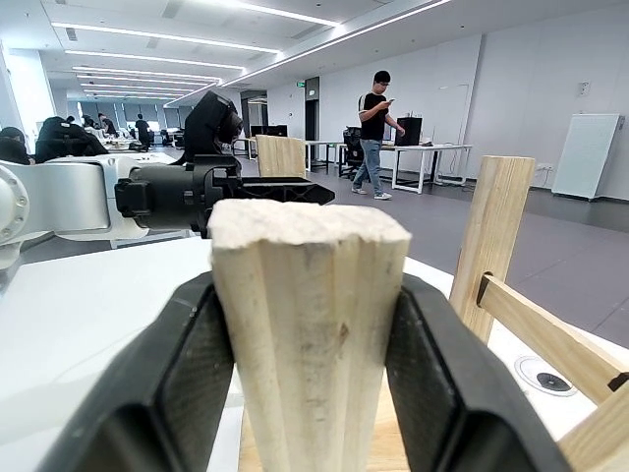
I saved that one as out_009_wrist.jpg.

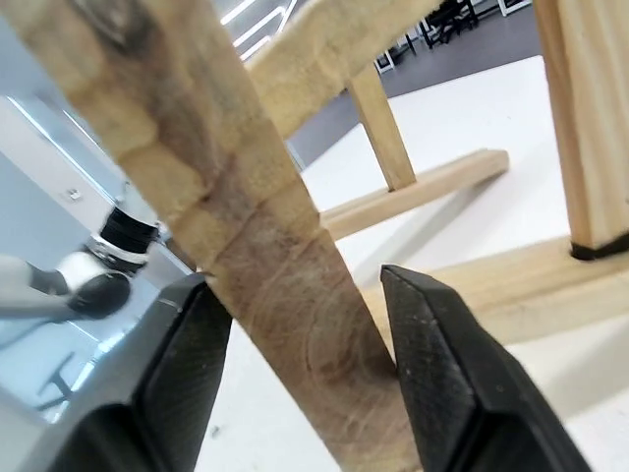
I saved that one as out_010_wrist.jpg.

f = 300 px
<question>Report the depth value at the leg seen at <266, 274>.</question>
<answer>7.7 centimeters</answer>
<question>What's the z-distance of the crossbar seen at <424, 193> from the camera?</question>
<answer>26.8 centimeters</answer>
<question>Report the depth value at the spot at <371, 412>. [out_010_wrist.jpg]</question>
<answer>9.5 centimeters</answer>
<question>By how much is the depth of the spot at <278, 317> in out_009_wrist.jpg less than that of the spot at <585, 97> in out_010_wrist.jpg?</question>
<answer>2.9 centimeters</answer>
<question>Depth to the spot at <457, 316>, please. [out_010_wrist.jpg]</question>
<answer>6.8 centimeters</answer>
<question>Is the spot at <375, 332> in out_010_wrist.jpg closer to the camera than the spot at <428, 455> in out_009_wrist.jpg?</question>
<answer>No</answer>
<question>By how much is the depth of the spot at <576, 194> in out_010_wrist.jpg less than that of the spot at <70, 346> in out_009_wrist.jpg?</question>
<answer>24.7 centimeters</answer>
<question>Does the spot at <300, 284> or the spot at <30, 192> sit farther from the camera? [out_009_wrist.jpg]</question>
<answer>The spot at <30, 192></answer>
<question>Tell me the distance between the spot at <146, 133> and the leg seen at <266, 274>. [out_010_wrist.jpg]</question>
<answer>4.1 centimeters</answer>
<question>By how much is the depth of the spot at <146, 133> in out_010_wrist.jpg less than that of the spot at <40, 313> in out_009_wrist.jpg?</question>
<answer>36.8 centimeters</answer>
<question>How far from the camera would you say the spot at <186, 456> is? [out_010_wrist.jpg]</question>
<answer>6.7 centimeters</answer>
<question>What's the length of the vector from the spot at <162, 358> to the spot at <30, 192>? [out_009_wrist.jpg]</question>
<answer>24.8 centimeters</answer>
